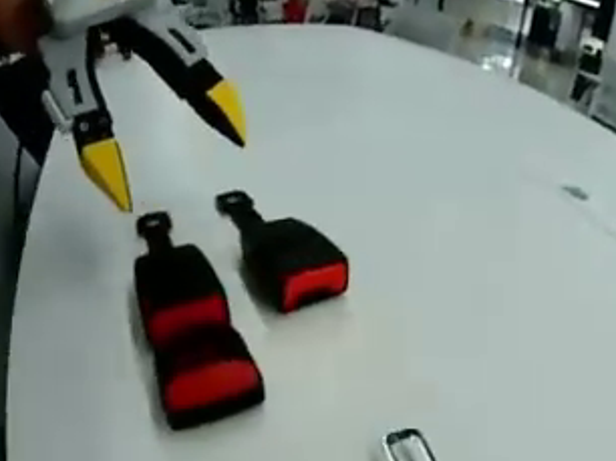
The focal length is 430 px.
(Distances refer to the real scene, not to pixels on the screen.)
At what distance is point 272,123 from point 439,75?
606 millimetres

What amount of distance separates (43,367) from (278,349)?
0.149 meters

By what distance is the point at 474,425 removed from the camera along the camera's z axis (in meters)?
0.204

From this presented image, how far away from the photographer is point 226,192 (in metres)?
0.381

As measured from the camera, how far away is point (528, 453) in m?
0.188

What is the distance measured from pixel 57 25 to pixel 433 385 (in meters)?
0.315

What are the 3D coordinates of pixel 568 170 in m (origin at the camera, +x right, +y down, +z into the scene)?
(0.389, -0.113, 0.560)

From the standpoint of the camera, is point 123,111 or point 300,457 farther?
point 123,111

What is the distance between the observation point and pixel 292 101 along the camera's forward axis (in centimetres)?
65.5

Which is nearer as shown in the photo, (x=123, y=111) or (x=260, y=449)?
(x=260, y=449)

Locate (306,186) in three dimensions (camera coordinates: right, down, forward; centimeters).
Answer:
(-0.1, -4.3, 41.1)

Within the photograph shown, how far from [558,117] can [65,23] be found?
0.972 metres

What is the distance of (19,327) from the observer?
9.51 inches

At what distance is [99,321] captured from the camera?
25.1 cm

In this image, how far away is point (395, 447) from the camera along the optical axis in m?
0.188

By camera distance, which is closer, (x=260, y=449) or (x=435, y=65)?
(x=260, y=449)

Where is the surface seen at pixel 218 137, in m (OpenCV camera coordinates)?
(-0.107, -0.117, 0.511)

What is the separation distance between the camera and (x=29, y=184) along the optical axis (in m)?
0.439

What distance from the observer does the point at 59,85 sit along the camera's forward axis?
0.227 m

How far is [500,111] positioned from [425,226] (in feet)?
1.782

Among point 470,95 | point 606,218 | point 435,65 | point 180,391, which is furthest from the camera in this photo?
point 435,65

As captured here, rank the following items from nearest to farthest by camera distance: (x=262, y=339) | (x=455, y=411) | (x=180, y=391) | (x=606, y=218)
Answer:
(x=180, y=391)
(x=455, y=411)
(x=262, y=339)
(x=606, y=218)

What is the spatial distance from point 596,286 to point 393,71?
74.7cm
